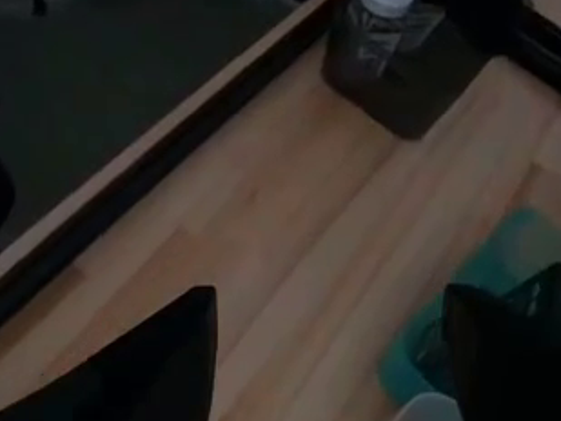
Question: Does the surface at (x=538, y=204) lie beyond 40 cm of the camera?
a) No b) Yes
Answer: b)

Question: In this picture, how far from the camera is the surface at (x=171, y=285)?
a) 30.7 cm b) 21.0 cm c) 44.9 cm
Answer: c)

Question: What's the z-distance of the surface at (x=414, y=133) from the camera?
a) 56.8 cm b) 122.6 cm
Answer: a)

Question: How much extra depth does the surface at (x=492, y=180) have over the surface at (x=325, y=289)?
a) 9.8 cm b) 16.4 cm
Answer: a)

